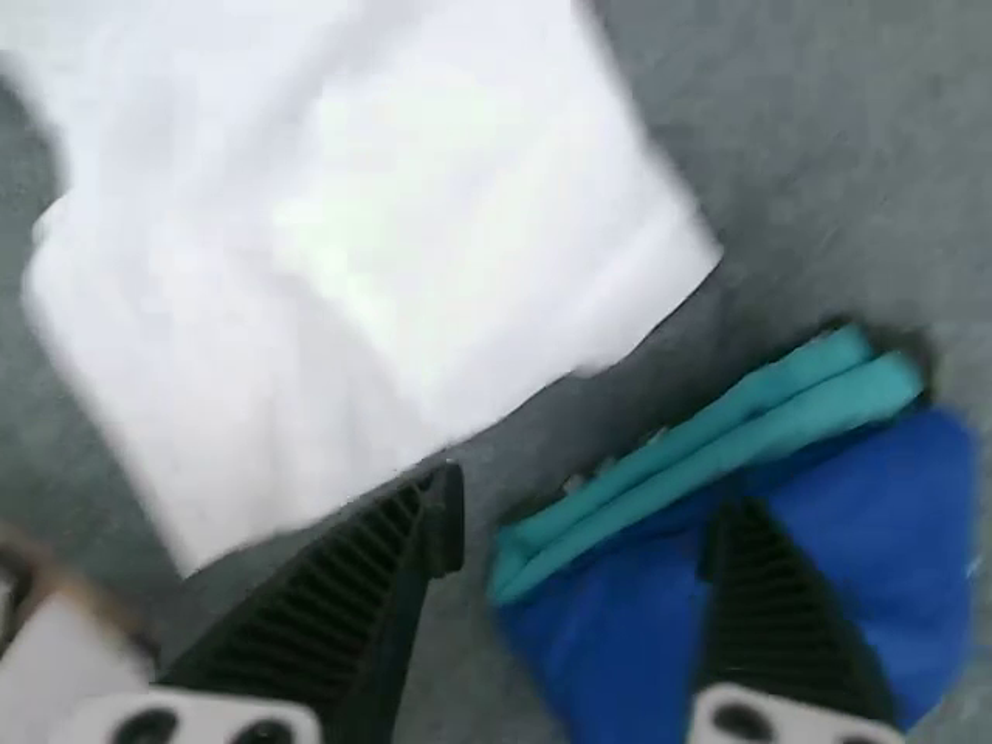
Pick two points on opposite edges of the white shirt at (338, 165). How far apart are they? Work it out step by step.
Physical size ≈ 20.6 cm
Edges: (35, 326), (597, 29)
Size in pixels = √((597 - 35)² + (326 - 29)²) = 636 px
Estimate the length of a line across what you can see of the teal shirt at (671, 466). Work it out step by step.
Physical size ≈ 16.6 cm
Edges: (491, 555), (903, 353)
Size in pixels = √((903 - 491)² + (555 - 353)²) = 459 px
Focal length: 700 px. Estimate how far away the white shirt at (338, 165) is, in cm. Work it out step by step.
Depth = focal length · physical size / size in pixels = 700 · 20.6 / 636 = 22.7 cm
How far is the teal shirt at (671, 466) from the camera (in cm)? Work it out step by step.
Depth = focal length · physical size / size in pixels = 700 · 16.6 / 459 = 25.3 cm
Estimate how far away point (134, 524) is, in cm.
23.5
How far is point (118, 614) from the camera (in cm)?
23.9
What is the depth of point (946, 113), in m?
0.285
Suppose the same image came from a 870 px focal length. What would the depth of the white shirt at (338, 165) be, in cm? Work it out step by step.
Depth = focal length · physical size / size in pixels = 870 · 20.6 / 636 = 28.2 cm
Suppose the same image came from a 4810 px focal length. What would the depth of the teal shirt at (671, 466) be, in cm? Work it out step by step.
Depth = focal length · physical size / size in pixels = 4810 · 16.6 / 459 = 174.0 cm
